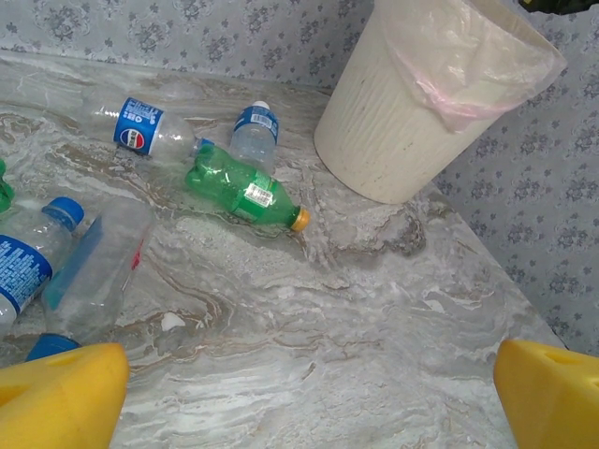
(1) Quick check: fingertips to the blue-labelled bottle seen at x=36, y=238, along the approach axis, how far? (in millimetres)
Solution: 188 millimetres
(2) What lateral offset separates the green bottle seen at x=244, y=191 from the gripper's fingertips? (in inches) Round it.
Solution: 3 inches to the left
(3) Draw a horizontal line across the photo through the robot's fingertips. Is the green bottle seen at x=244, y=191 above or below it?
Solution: above
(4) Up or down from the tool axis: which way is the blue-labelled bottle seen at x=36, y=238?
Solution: down
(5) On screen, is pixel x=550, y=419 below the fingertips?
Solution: yes
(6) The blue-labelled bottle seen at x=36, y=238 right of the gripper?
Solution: no
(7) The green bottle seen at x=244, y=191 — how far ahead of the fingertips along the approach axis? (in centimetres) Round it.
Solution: 34 centimetres
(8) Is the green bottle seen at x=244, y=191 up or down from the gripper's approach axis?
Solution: down
